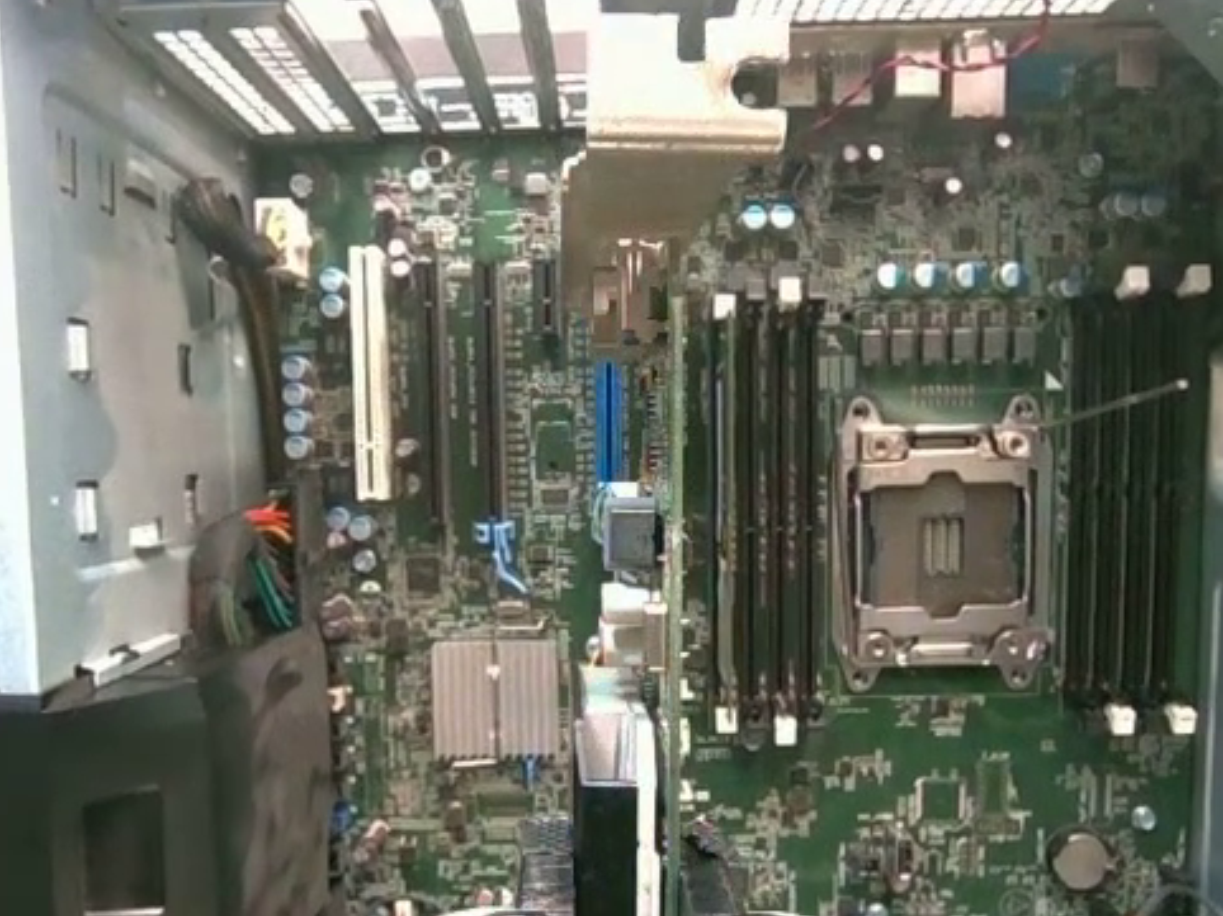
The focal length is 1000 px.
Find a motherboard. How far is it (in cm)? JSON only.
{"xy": [950, 320], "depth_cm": 34.0}
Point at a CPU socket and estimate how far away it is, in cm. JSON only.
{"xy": [940, 544], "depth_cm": 34.6}
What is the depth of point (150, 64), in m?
0.267
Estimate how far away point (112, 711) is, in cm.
22.5
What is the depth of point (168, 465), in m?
0.281
